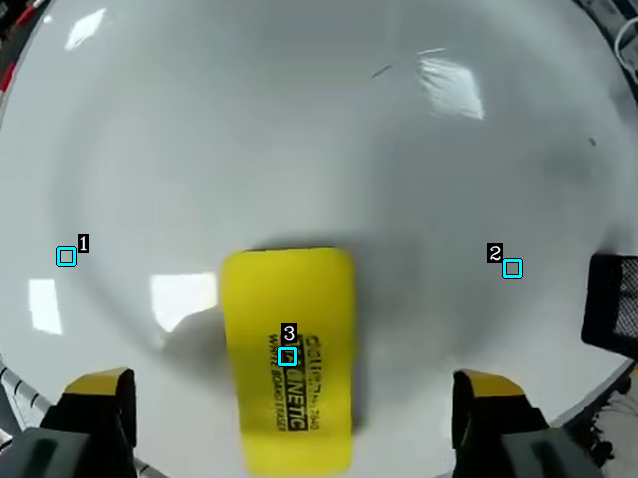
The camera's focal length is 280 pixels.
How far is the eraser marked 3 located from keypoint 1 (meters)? 0.144m
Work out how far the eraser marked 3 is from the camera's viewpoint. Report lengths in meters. 0.098m
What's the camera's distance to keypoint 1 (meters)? 0.116m
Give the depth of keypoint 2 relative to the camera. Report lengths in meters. 0.135m
